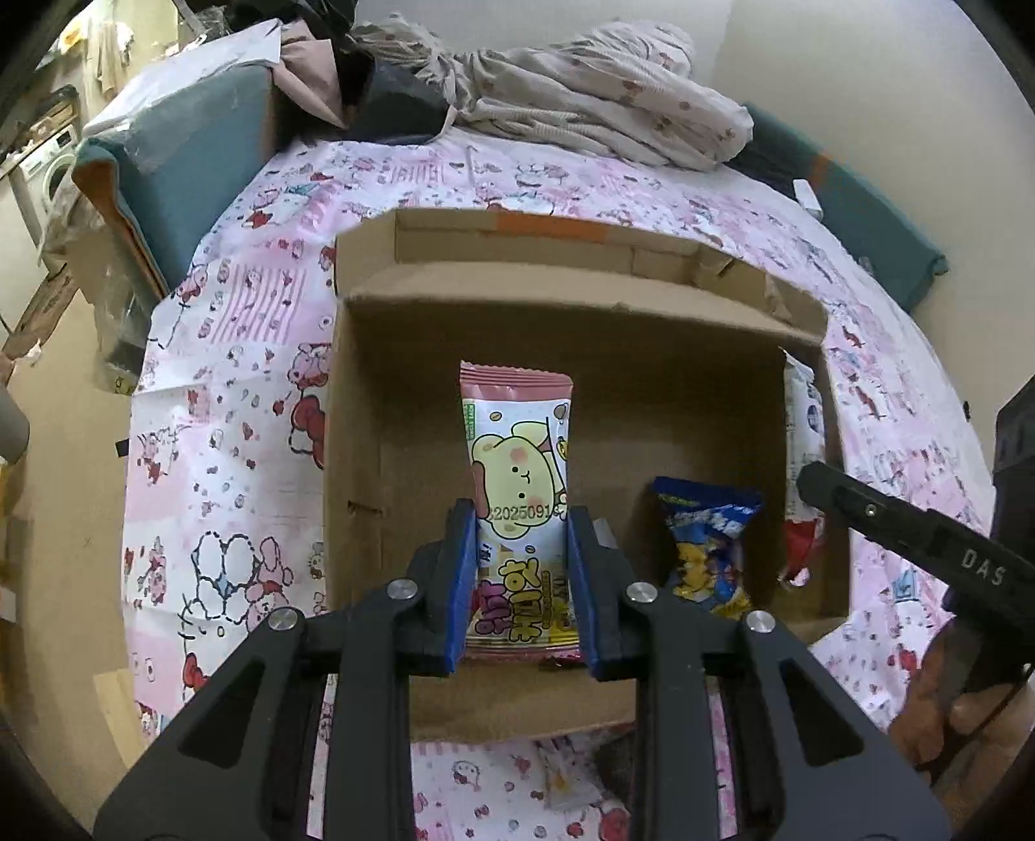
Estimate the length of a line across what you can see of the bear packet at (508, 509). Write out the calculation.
Actual size: about 2.7 cm
Endpoints: (476, 510), (567, 508)
Apparent size = sqrt((567 - 476)^2 + (510 - 508)^2) = 91 px
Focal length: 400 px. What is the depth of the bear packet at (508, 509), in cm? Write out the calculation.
Distance = focal length * actual size / apparent size = 400 * 2.7 / 91 = 11.9 cm
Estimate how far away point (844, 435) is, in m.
0.34
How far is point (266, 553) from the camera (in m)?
0.21
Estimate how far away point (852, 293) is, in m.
0.60
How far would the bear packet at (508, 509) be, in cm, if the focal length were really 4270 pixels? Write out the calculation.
Distance = focal length * actual size / apparent size = 4270 * 2.7 / 91 = 126.7 cm
